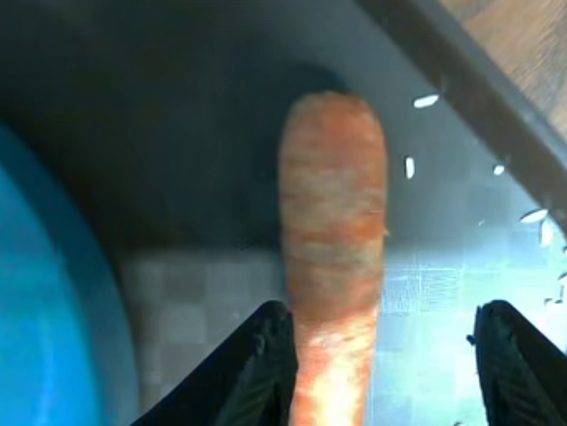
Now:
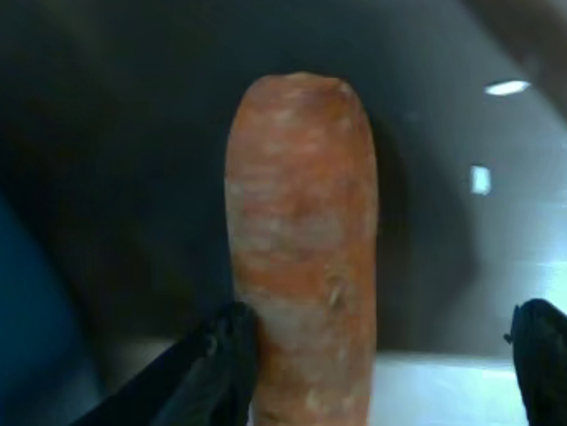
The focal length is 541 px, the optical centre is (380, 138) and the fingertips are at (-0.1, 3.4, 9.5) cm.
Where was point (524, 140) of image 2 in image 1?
[441, 138]
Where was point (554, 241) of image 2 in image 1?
[465, 212]
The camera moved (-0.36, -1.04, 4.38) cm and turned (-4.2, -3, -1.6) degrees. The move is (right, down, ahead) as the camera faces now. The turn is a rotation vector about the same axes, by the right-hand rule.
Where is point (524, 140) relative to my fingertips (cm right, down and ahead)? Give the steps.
Match in image 1: (441, 138)
Lens distortion: small
Corrected for the turn = (441, 138) rotated by (4.2, 3, 1.6) degrees = (471, 100)
Disparity in x = 471 − 524 = -53 px
Pixels from centre = 471 − 380 = 91 px
Depth = (focal length × move right − pixels from centre × move ahead) / disparity = (541 × (-0.36) − 91 × 4.38) / (-53) = (-194.76 − 398.58) / (-53) = -593.34 / (-53) = 11.2 cm
Right of the camera = (x − centre x) × depth / focal length = (524 − 380) × 11.2 / 541 = 3.0 cm
Down from the camera = (y − centre y) × depth / focal length = (140 − 138) × 11.2 / 541 = 0.0 cm
Offset = (right, down, depth) − fingertips = (3.0, 0.0, 11.2) − (-0.1, 3.4, 9.5) = (3.1, -3.4, 1.7) cm
Would the fingertips close on that exact spot? no
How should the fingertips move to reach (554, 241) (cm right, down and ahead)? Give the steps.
Match in image 1: (465, 212)
Lens distortion: small
Corrected for the turn = (465, 212) rotated by (4.2, 3, 1.6) degrees = (492, 175)
Disparity in y = 175 − 241 = -66 px
Pixels from centre = 175 − 138 = 37 px
Depth = (focal length × move down − pixels from centre × move ahead) / disparity = (541 × (-1.04) − 37 × 4.38) / (-66) = (-562.64 − 162.06) / (-66) = -724.7 / (-66) = 11.0 cm
Right of the camera = (x − centre x) × depth / focal length = (554 − 380) × 11.0 / 541 = 3.5 cm
Down from the camera = (y − centre y) × depth / focal length = (241 − 138) × 11.0 / 541 = 2.1 cm
Offset = (right, down, depth) − fingertips = (3.5, 2.1, 11.0) − (-0.1, 3.4, 9.5) = (3.6, -1.3, 1.5) cm
Would the fingertips close on that exact spot? no
